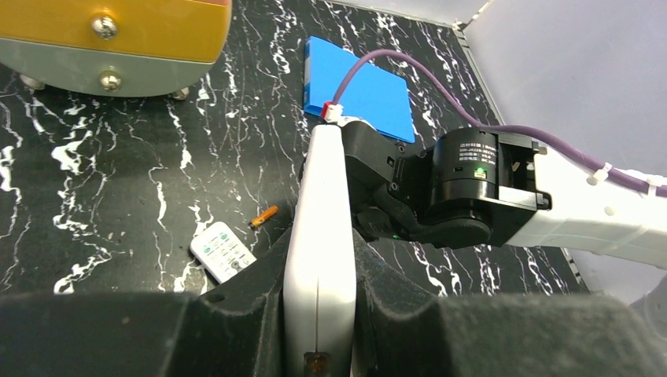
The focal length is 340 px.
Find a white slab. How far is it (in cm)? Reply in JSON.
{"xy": [321, 196], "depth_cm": 10.4}
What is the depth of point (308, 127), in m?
0.551
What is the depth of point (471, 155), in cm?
24.2
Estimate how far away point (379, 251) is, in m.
0.516
